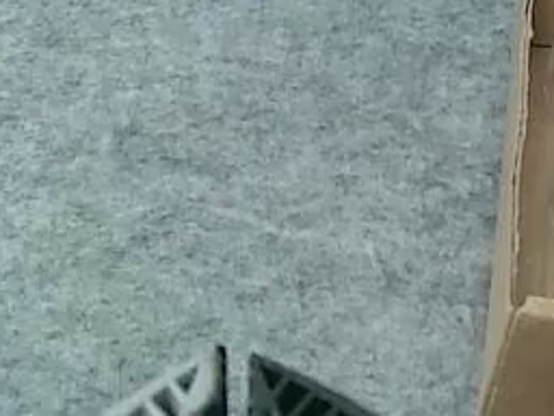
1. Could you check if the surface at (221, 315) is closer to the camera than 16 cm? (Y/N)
N
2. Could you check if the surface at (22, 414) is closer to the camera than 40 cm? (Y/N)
Y
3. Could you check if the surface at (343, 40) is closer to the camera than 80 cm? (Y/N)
Y
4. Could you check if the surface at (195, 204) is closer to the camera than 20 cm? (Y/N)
N
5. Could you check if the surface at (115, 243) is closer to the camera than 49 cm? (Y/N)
Y
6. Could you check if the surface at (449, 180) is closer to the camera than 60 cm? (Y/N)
Y
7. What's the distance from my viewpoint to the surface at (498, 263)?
26.3 cm
